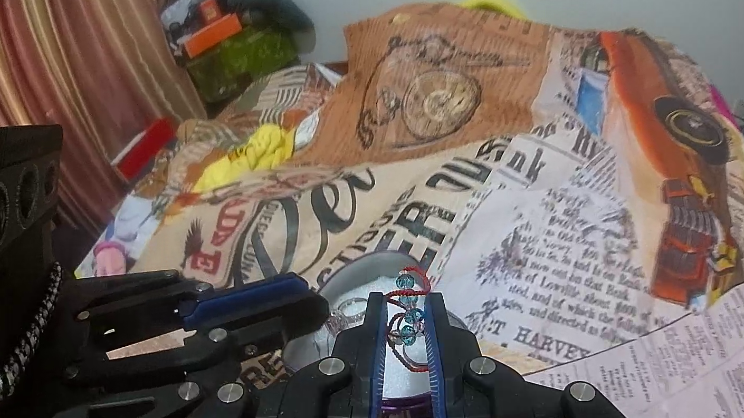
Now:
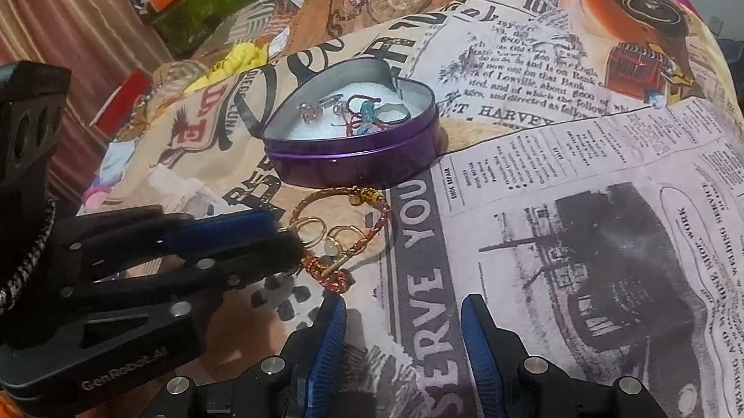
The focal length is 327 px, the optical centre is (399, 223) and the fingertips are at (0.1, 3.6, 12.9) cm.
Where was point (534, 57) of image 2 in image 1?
[582, 254]
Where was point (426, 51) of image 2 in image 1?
[466, 230]
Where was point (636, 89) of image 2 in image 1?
[679, 290]
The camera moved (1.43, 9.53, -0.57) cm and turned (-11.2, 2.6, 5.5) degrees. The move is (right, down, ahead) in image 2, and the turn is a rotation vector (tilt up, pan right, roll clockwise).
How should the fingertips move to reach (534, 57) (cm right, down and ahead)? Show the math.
Match in image 1: (582, 254)
Lens distortion: too large to triangulate
Depth ≈ 20.9 cm
Right of the camera ≈ 10.2 cm
Down from the camera ≈ -12.6 cm
Offset = (right, down, depth) − fingertips = (10.2, -12.6, 20.9) − (0.1, 3.6, 12.9) = (10.1, -16.2, 8.0) cm
Between the fingers? no
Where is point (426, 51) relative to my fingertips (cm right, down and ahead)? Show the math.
Match in image 1: (466, 230)
Lens distortion: too large to triangulate
Depth ≈ 23.8 cm
Right of the camera ≈ 2.2 cm
Down from the camera ≈ -14.0 cm
Offset = (right, down, depth) − fingertips = (2.2, -14.0, 23.8) − (0.1, 3.6, 12.9) = (2.1, -17.6, 10.9) cm
Between the fingers? no
